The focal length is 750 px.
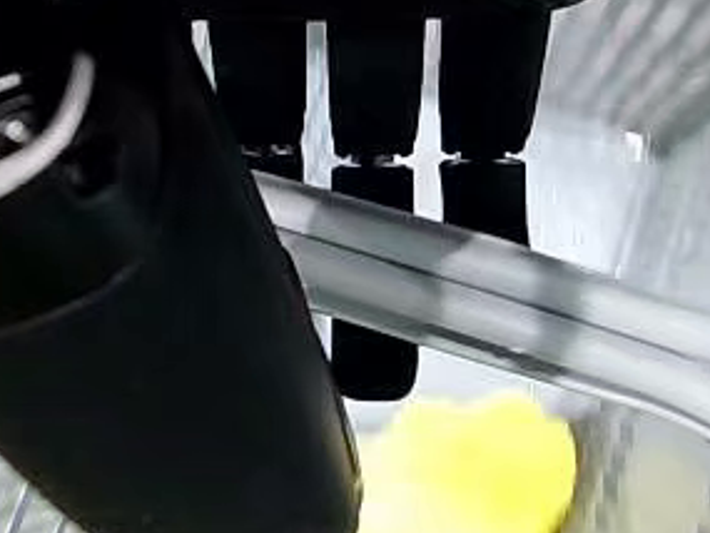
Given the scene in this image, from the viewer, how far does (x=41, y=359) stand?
60 millimetres

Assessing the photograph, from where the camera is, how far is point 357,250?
0.379 feet

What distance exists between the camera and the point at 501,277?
4.69 inches

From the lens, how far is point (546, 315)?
0.117 metres

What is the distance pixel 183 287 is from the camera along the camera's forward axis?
0.063m

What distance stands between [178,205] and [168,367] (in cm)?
1.5

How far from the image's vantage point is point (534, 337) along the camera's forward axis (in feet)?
0.382

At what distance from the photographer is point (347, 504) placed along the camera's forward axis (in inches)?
3.73

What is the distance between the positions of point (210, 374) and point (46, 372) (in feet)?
0.047

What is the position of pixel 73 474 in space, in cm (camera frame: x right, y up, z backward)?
(-2.7, -2.0, -7.1)

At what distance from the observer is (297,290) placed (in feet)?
0.269

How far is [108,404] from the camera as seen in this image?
0.066 metres

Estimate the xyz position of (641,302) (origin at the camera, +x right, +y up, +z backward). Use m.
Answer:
(0.043, -0.005, -0.117)

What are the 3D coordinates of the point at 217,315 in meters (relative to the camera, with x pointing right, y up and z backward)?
(-0.012, -0.004, -0.066)

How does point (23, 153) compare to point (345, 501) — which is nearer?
point (23, 153)

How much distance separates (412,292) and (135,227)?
0.065m

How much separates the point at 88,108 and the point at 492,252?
0.078 metres
